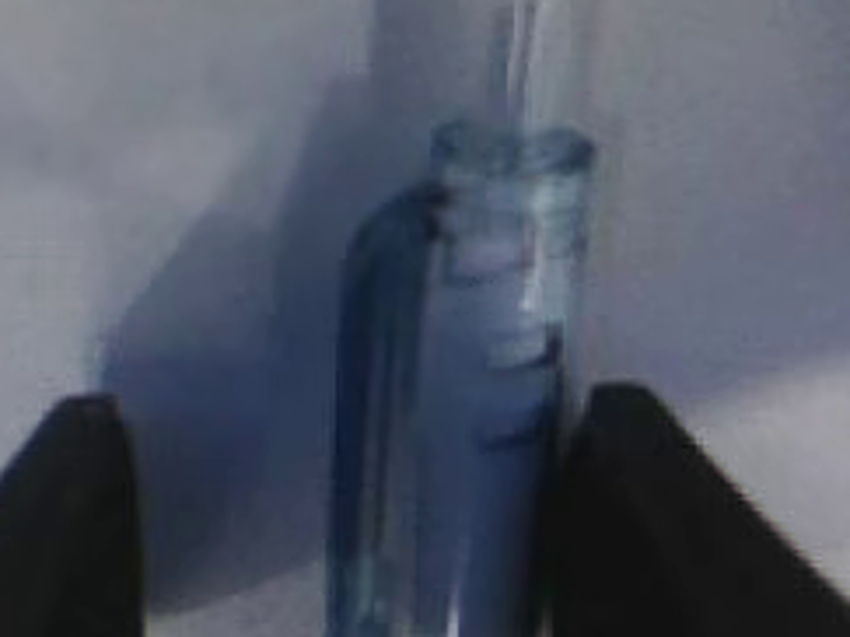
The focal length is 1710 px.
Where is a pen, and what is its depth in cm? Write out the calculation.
Location: (459, 302)
Edge pixels: (335, 460), (544, 482)
Span in the image = √((544 - 335)² + (482 - 460)²) = 210 px
Real span ≈ 1.5 cm
Depth = focal length · real span / span in the image = 1710 · 1.5 / 210 = 12.2 cm
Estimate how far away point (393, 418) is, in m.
0.11
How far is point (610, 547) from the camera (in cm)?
10.0
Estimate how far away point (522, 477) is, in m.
0.11
